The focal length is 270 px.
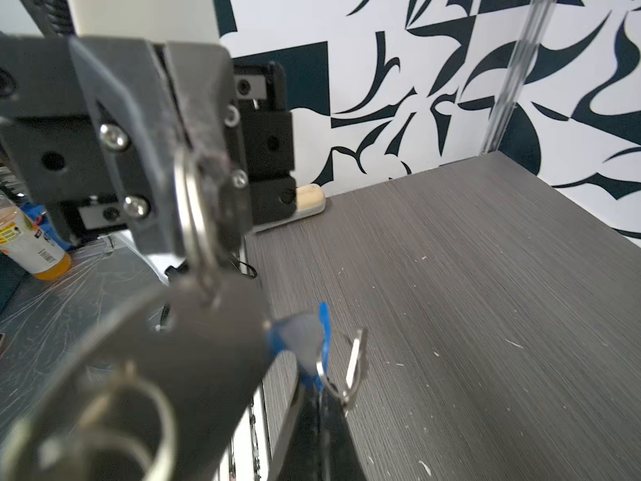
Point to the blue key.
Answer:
[303, 337]

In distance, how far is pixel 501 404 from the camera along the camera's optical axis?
1.146ft

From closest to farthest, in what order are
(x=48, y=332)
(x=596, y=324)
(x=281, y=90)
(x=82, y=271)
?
(x=281, y=90) < (x=596, y=324) < (x=48, y=332) < (x=82, y=271)

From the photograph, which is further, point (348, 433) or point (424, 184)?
point (424, 184)

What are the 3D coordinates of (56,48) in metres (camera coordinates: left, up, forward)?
(0.076, 0.052, 0.078)

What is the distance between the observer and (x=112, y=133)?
80 mm

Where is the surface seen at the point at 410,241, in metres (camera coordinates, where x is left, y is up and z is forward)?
(-0.183, -0.003, 0.552)

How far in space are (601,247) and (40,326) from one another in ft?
3.423

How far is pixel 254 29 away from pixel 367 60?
0.764 ft

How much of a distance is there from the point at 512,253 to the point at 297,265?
1.361 ft

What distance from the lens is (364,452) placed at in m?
0.327

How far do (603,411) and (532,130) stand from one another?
0.595 metres

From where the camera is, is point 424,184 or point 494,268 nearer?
point 494,268

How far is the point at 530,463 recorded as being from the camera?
0.309m

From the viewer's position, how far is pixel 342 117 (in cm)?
63.2

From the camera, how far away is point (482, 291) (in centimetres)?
46.2

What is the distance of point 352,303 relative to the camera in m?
0.466

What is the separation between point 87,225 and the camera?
101 mm
